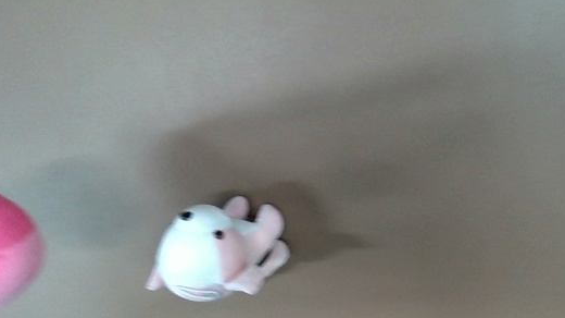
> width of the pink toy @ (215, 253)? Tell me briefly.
I'd estimate 110 millimeters.
